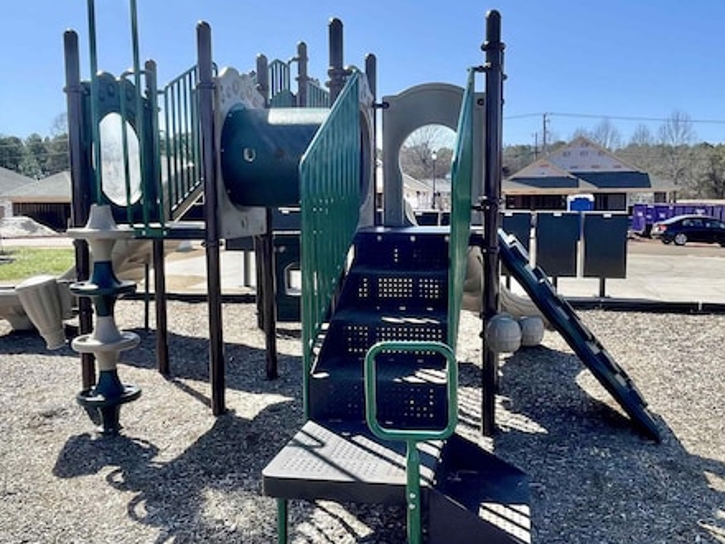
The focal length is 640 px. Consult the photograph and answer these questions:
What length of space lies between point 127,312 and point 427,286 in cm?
709

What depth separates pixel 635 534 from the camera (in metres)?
3.20

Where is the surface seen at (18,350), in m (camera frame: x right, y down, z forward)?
(-3.98, 0.91, 7.81)

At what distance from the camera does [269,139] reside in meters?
5.39

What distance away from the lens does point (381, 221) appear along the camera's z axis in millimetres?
6951

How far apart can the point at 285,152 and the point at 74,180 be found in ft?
5.50

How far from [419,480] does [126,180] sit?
367 centimetres

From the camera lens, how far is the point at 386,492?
2.73m

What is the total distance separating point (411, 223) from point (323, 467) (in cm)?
525

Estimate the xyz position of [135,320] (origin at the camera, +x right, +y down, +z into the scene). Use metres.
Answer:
(-3.28, 0.71, 9.64)

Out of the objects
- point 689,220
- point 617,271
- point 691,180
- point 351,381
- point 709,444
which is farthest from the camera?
point 691,180

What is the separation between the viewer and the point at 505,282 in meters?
8.49

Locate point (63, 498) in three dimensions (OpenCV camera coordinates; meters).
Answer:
(-1.73, 1.32, 3.89)

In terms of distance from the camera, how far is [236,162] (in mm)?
5391

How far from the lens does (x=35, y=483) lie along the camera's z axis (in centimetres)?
410

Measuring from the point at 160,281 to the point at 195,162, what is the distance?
1.57 meters

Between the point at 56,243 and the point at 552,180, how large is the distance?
2589cm

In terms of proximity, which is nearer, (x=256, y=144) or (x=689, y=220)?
(x=256, y=144)

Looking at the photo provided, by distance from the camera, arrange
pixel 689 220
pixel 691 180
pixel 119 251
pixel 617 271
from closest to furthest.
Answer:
pixel 119 251 → pixel 617 271 → pixel 689 220 → pixel 691 180

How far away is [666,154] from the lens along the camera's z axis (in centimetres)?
7365

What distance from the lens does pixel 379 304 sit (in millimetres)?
4578

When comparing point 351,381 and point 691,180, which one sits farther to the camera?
point 691,180

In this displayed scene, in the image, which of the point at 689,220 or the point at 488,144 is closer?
the point at 488,144
